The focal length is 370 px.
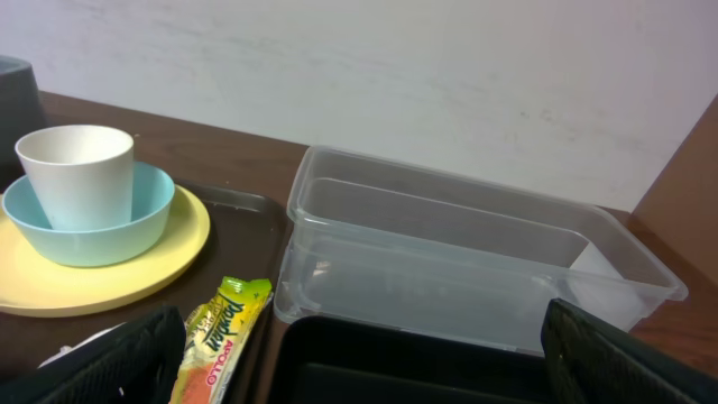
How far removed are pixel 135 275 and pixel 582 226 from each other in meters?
0.42

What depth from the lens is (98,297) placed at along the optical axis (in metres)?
0.27

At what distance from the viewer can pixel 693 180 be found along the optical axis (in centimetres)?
56.4

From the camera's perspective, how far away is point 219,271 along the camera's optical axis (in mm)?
322

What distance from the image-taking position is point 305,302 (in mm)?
301

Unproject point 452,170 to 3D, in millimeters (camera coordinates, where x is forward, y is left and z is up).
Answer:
(622, -166, 52)

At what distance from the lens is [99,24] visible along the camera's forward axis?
1.720 feet

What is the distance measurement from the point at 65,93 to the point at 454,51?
0.61 m

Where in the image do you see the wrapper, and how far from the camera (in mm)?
[219, 336], 243 mm

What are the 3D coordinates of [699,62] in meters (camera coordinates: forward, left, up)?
(0.535, -0.508, 0.205)

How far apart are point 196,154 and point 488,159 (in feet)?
1.50

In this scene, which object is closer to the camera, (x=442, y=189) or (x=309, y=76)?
(x=442, y=189)

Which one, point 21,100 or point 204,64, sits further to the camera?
point 204,64

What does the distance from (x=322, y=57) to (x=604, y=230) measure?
42.3 centimetres

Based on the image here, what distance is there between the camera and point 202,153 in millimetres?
509

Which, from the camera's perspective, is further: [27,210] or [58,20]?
[58,20]

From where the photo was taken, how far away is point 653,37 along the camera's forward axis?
52.0 cm

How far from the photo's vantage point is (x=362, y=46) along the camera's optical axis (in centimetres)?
53.2
